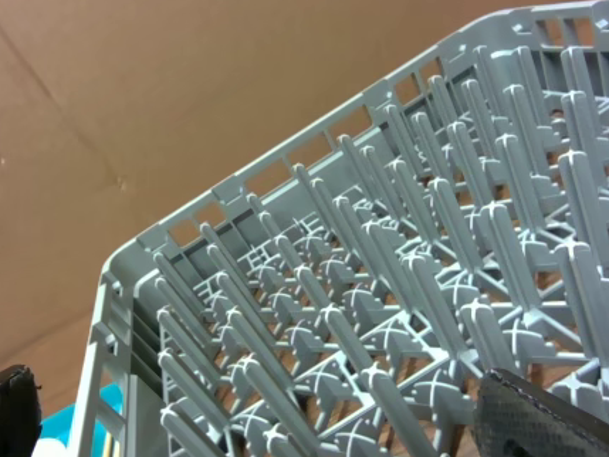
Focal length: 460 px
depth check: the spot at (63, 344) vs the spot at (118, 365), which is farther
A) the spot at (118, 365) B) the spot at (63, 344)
B
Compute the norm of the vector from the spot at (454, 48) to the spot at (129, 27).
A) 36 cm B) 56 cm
A
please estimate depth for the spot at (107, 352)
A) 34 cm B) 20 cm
A
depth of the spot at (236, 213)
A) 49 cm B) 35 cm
A
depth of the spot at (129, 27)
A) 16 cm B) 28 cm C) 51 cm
C
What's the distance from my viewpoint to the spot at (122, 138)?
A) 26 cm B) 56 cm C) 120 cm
B
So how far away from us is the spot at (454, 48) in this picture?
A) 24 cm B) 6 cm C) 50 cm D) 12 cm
C
